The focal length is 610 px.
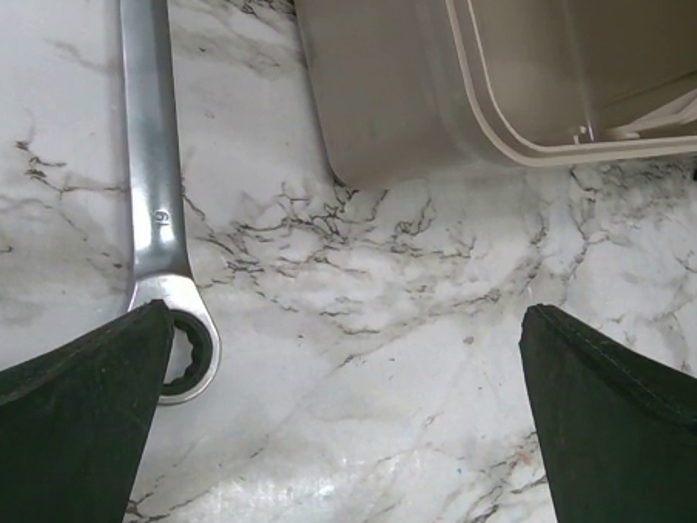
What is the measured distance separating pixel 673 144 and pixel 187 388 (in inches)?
7.43

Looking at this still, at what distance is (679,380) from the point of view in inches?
3.68

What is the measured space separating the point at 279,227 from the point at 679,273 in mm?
285

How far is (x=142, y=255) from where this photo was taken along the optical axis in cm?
21.1

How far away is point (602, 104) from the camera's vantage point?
1.122 feet

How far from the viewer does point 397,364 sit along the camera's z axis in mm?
266

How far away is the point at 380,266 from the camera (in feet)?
0.879

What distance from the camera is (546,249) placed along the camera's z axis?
1.064 feet

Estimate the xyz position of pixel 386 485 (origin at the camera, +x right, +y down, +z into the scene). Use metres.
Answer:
(0.016, 0.094, 0.256)

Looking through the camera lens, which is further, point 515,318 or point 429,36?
point 515,318

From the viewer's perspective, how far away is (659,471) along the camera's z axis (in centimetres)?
7.8

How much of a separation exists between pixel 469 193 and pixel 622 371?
0.692ft

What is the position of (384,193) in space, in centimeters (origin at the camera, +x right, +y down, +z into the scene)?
(1.7, -3.1, 27.3)

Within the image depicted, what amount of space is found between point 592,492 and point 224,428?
0.497 feet

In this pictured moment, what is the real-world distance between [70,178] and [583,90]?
0.280m

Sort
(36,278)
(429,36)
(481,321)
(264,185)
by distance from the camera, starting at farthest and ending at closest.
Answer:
(481,321) > (264,185) > (36,278) > (429,36)

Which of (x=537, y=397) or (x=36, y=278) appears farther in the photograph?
(x=36, y=278)

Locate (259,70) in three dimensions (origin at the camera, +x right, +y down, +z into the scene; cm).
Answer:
(-3.6, -7.9, 24.9)

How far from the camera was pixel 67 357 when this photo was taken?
10.9 centimetres

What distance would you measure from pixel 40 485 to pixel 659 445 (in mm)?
89

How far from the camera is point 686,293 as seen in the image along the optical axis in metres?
0.391

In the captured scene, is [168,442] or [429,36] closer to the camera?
[429,36]

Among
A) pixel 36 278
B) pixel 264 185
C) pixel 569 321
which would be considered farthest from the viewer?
pixel 264 185
